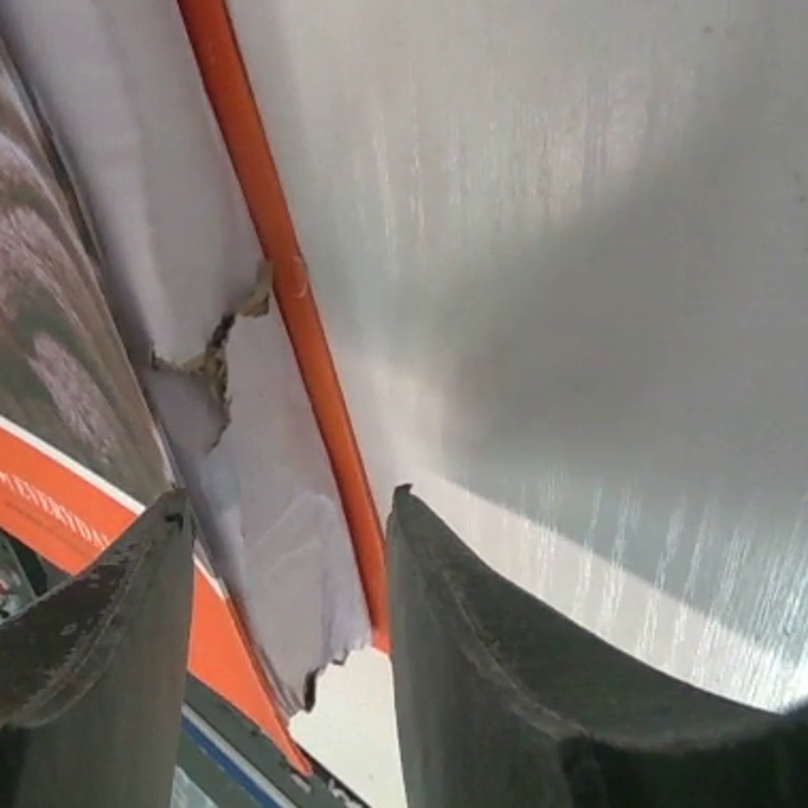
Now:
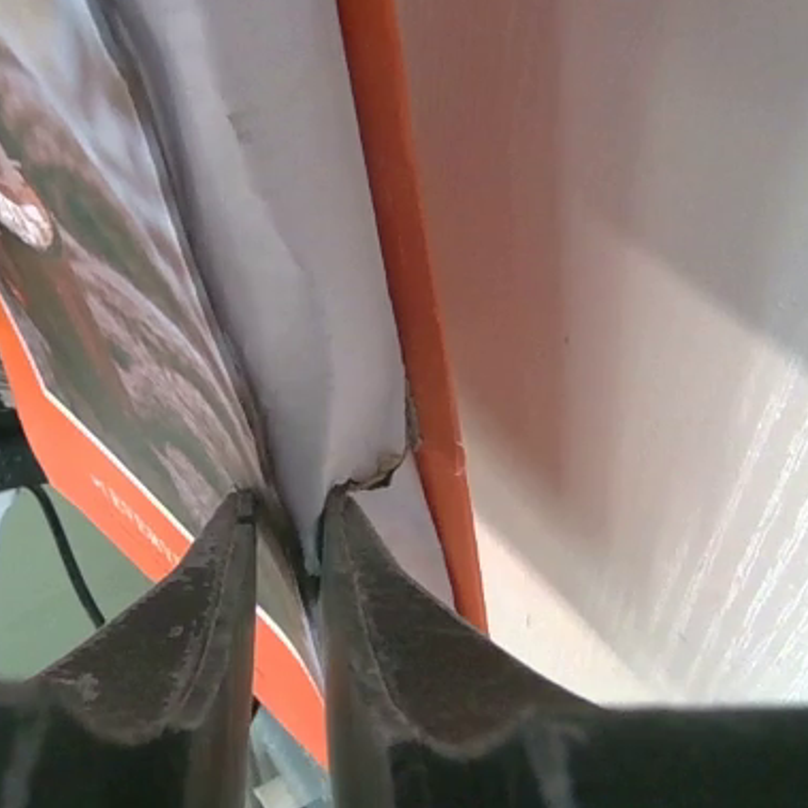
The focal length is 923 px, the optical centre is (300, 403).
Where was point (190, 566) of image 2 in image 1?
on the gripper
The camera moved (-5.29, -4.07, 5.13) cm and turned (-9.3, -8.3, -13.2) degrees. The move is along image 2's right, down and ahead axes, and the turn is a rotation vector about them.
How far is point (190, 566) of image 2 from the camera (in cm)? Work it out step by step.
Match in image 1: it moves with the camera, so can't triangulate
Estimated depth ≈ 10.9 cm
